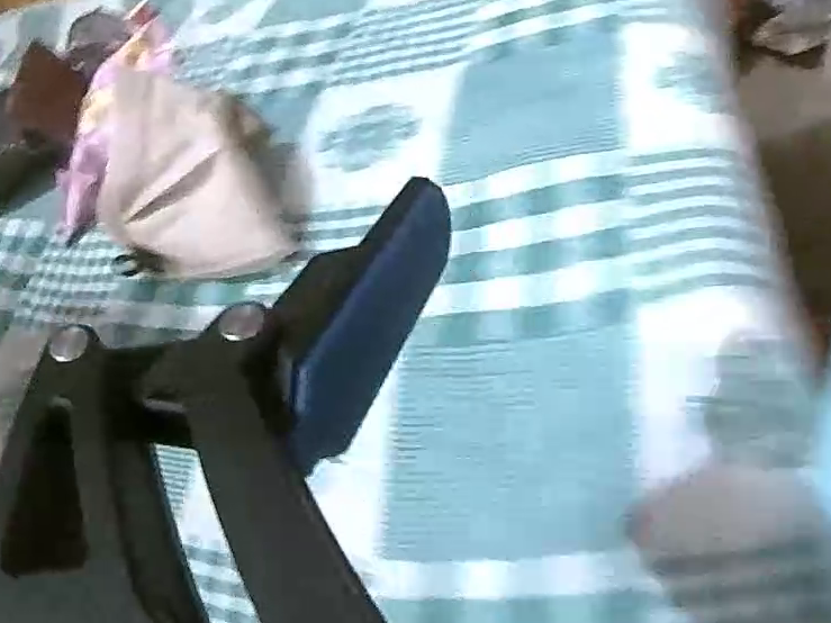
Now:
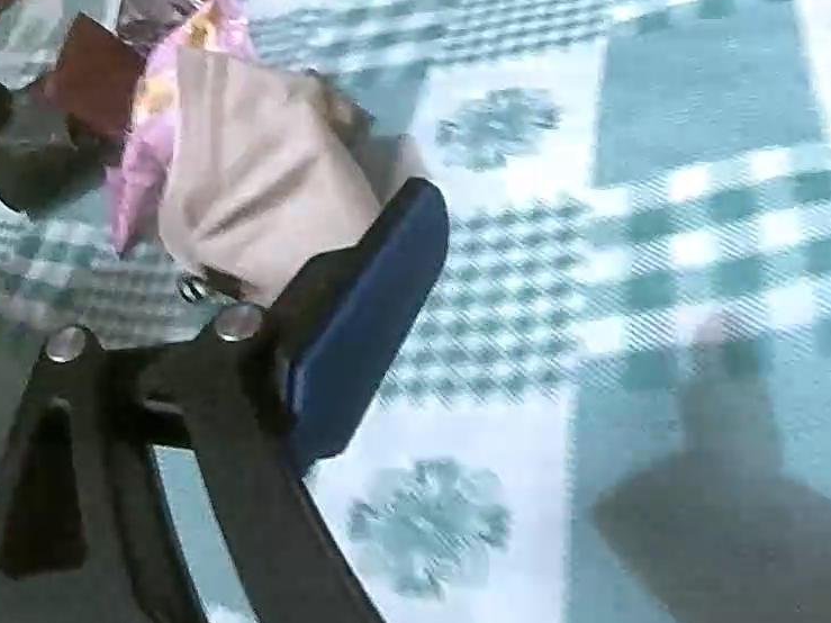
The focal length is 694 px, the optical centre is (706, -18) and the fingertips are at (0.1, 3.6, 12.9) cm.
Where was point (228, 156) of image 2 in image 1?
[153, 155]
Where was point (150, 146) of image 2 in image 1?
[93, 150]
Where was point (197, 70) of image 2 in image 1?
[131, 85]
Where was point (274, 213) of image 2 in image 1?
[187, 199]
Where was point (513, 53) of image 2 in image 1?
[388, 76]
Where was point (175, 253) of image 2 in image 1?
[112, 239]
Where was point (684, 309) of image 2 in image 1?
[493, 283]
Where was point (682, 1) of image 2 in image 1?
[529, 32]
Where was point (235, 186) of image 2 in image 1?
[157, 178]
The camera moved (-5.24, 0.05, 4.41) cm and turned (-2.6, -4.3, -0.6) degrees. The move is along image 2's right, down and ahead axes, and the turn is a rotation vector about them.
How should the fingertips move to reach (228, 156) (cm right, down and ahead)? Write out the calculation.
In image 1: (153, 155)
Lens distortion: too large to triangulate
Depth ≈ 18.9 cm
Right of the camera ≈ -16.2 cm
Down from the camera ≈ 5.9 cm
From the fingertips = (right, down, depth) − fingertips = (-16.2, 5.9, 18.9) − (0.1, 3.6, 12.9) = (-16.3, 2.3, 6.0) cm
Between the fingers? no
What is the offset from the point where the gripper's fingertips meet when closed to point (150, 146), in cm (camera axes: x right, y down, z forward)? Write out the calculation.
In image 1: (93, 150)
Lens distortion: too large to triangulate
Depth ≈ 20.4 cm
Right of the camera ≈ -22.2 cm
Down from the camera ≈ 6.6 cm
From the fingertips = (right, down, depth) − fingertips = (-22.2, 6.6, 20.4) − (0.1, 3.6, 12.9) = (-22.3, 3.0, 7.5) cm
Between the fingers? no
